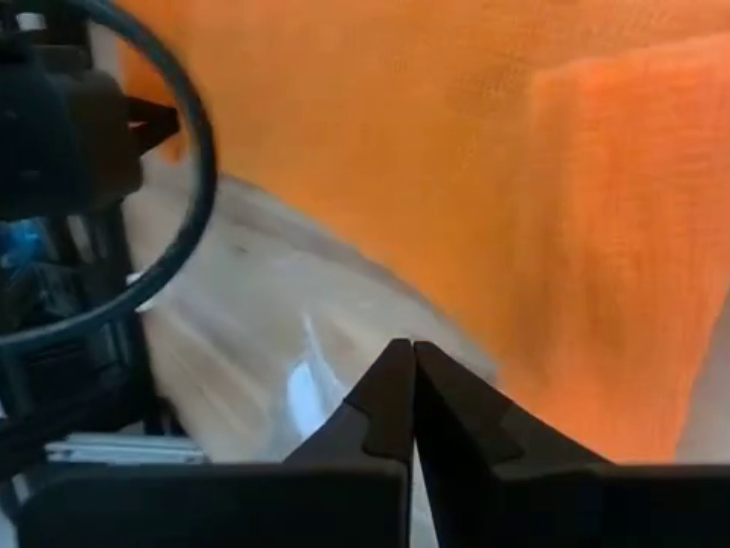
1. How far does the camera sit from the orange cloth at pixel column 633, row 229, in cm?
roughly 11.8 centimetres
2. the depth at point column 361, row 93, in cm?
roughly 17.8 centimetres
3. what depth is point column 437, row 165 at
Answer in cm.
roughly 16.1 centimetres
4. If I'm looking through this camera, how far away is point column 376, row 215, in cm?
roughly 18.9 centimetres
